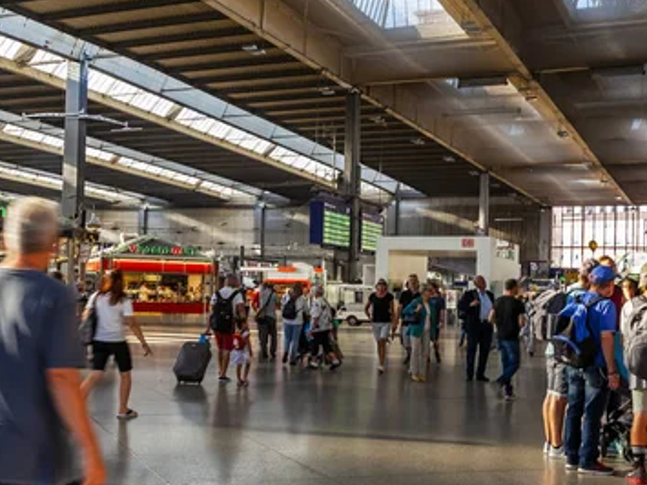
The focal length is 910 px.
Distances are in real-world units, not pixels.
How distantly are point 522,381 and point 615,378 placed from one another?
8.34m

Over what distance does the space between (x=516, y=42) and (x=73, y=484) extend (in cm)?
2226

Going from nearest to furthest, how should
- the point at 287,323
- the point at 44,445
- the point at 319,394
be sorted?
the point at 44,445 < the point at 319,394 < the point at 287,323

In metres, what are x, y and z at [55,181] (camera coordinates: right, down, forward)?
(-15.70, -3.55, 54.76)

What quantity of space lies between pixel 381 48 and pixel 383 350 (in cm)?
1267

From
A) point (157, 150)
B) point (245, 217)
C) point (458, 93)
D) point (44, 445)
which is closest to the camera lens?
point (44, 445)

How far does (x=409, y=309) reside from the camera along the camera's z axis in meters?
15.2

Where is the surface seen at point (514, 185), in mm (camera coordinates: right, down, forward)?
(10746, -3218, 50834)

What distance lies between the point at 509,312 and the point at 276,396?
3365 mm

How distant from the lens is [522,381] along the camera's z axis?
14723 millimetres

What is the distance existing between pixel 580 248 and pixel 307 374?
5738cm

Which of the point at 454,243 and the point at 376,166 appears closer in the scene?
the point at 454,243

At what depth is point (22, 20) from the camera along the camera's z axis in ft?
88.0

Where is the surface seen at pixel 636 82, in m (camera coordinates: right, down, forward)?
(10.17, -5.17, 29.34)

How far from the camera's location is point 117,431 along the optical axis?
28.2 ft

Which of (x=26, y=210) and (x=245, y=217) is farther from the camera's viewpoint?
(x=245, y=217)

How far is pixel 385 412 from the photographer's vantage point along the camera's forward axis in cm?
1030

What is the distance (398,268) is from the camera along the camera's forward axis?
33.9 meters

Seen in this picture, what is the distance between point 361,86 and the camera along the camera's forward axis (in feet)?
95.6

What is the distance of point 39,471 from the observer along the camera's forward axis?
301cm

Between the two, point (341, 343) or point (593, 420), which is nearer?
point (593, 420)

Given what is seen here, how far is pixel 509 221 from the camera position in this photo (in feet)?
213

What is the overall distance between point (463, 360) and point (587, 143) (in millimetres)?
20480
